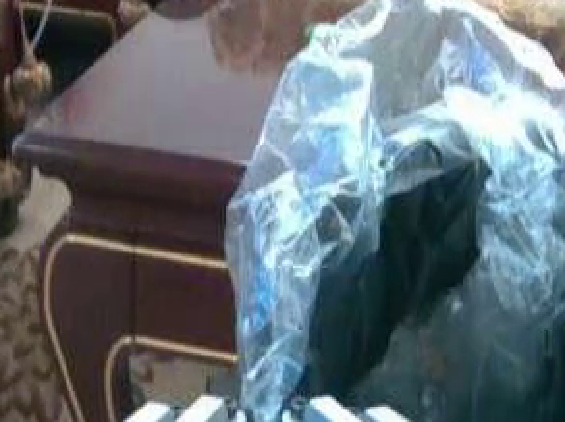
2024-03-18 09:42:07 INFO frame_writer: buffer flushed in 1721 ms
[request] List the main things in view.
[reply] Clear plastic bag, dark wooden table with gold trim, patterned floor, pale gripper tips
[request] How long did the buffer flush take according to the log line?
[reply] 1721 ms
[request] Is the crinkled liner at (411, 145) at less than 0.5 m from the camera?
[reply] Yep.
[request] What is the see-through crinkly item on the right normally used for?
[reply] Holding or carrying things
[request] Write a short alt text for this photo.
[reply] A crumpled clear plastic bag stands open in front of a dark, glossy wooden table with gold trim.
